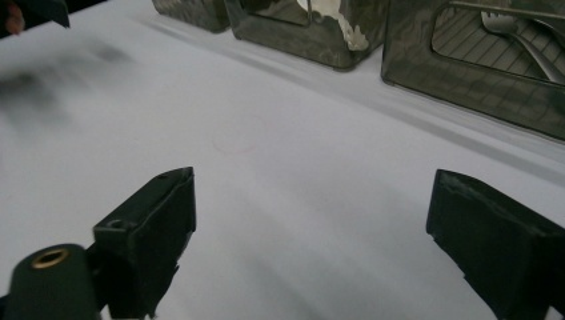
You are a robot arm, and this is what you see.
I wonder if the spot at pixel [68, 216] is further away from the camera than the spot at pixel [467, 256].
yes
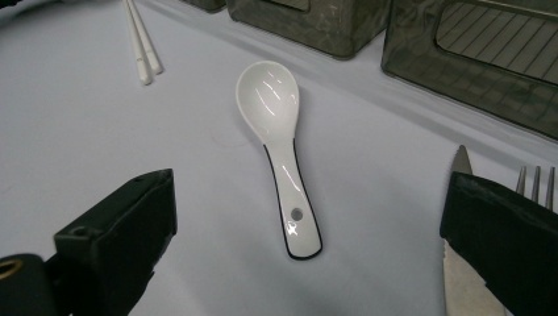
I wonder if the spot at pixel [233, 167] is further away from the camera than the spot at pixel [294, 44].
no
